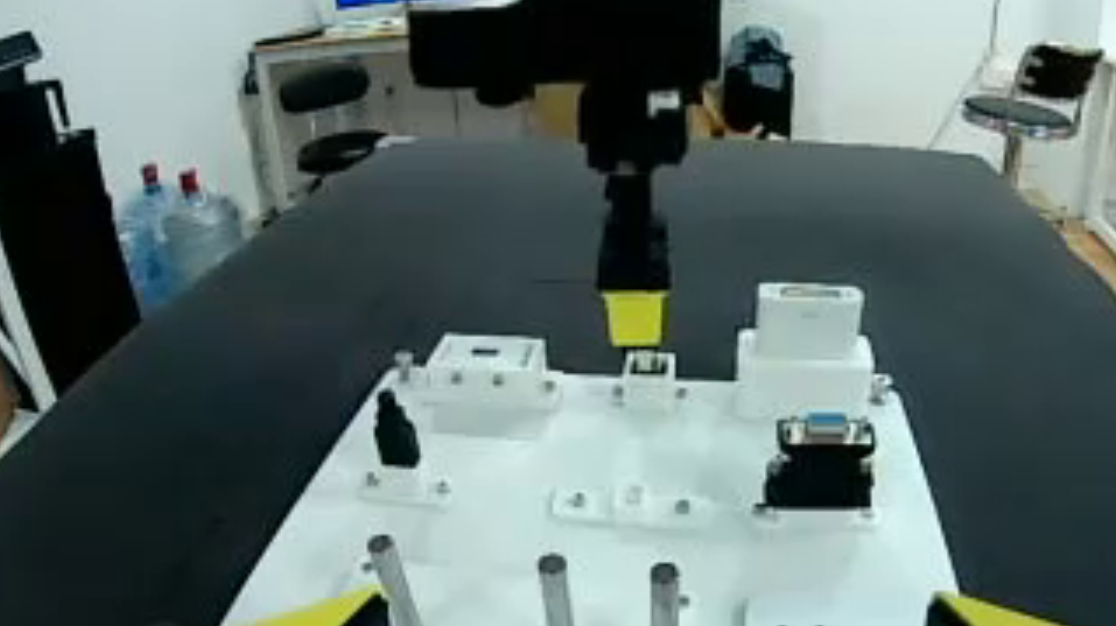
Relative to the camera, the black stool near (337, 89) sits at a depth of 82.4 inches.
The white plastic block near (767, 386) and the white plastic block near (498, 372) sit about 4.7 inches from each other.
